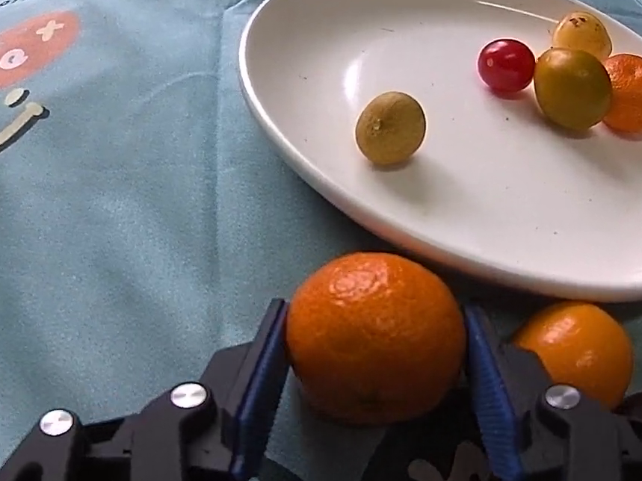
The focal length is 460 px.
If a strip of tape covers one side edge of the picture far enough to hide the mandarin at pixel column 637, row 94 but not the red tomato at pixel column 505, row 64, which edge is it on: left or right?
[A] left
[B] right
[B]

Scanning the image right to left, which of the red tomato at pixel column 505, row 64 or the large orange at pixel column 376, row 337 would the arm reach last?
[A] the red tomato
[B] the large orange
[B]

If one sentence says the white oval plate at pixel column 524, row 234 is not left of centre and another says the white oval plate at pixel column 524, row 234 is not right of centre, which sentence is wrong, the second or the first?
[A] the first
[B] the second
[B]

The mandarin at pixel column 637, row 94 would vanish from the frame earliest under a pan in which direction, right or left?
[A] left
[B] right
[A]

Moving the large orange at pixel column 376, row 337 and the red tomato at pixel column 505, row 64 only sideways so that one eclipses the other as seen from the camera, which does the eclipsing, the large orange at pixel column 376, row 337 or the red tomato at pixel column 505, row 64?
[A] the red tomato
[B] the large orange
[B]

